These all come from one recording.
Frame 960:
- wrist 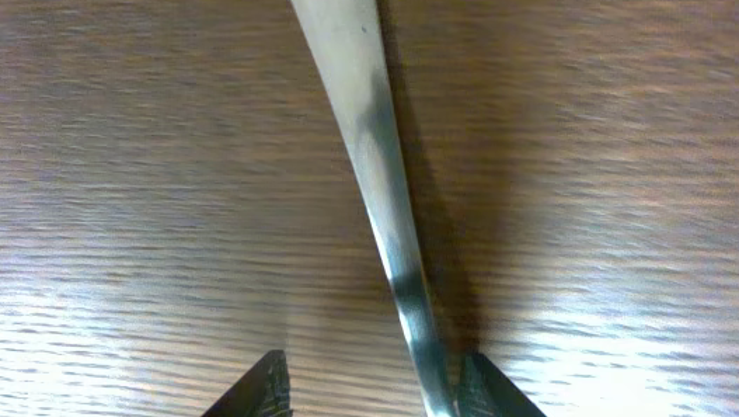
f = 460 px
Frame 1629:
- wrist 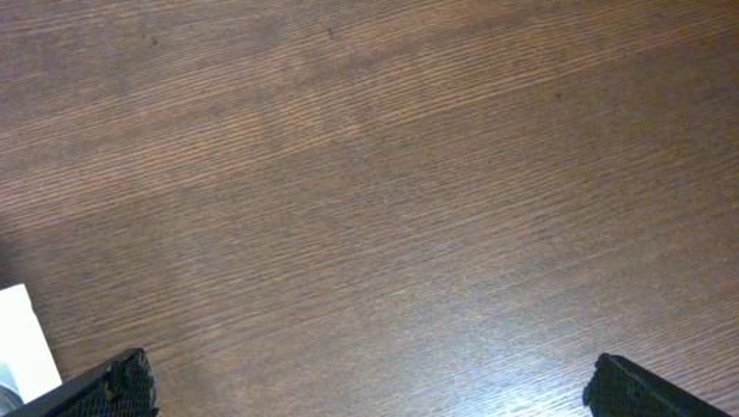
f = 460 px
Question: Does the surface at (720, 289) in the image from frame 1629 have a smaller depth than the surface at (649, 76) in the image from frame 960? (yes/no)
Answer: no

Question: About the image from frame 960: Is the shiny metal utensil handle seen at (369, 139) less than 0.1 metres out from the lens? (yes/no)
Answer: yes

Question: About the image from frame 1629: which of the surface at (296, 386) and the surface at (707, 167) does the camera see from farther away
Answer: the surface at (707, 167)

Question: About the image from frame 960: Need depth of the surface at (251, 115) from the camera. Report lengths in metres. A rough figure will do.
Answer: 0.09 metres

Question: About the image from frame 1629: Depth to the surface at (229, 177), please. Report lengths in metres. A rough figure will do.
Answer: 0.29 metres

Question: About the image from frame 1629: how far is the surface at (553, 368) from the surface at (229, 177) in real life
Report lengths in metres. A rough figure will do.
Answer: 0.25 metres

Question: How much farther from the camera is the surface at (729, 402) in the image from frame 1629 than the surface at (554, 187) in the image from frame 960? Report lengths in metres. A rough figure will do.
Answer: 0.24 metres

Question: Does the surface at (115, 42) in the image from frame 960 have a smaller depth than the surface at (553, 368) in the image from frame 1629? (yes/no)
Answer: yes

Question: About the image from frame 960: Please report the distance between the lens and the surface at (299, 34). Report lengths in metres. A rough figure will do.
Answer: 0.09 metres

